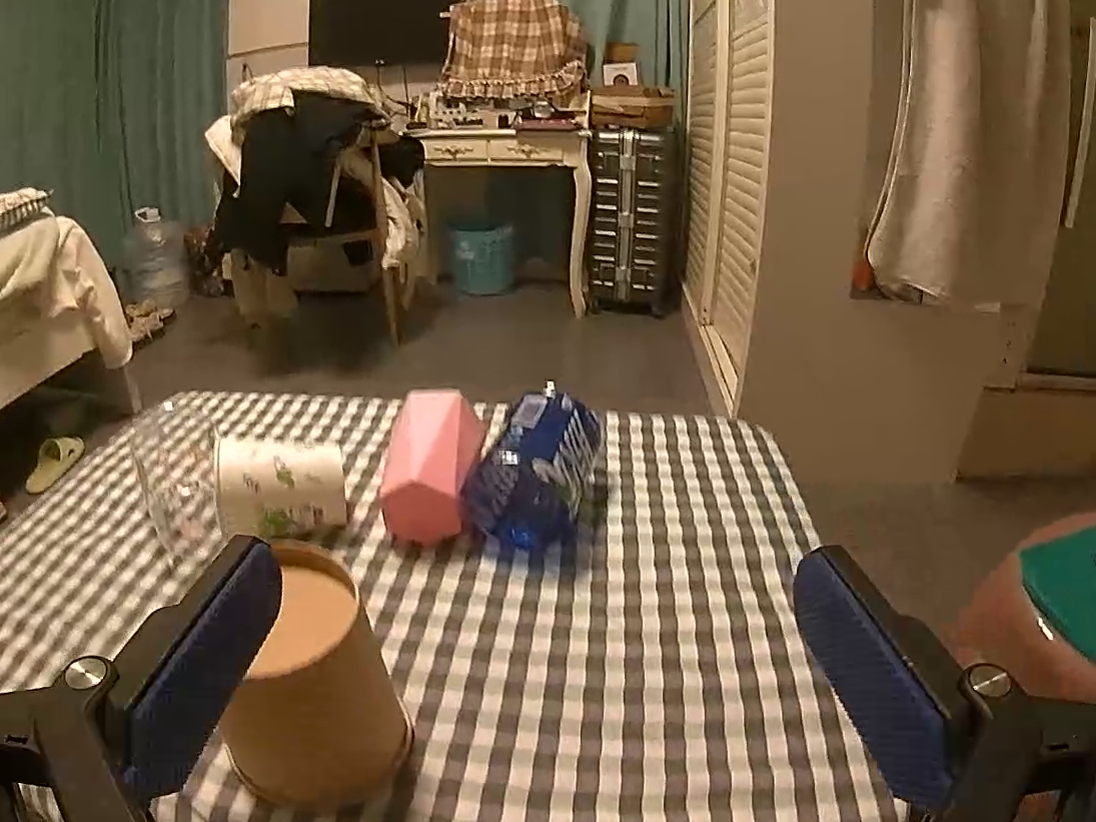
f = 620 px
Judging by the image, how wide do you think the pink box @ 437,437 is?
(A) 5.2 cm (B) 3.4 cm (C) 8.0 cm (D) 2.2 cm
(A) 5.2 cm
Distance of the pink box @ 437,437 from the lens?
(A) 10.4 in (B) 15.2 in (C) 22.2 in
(B) 15.2 in
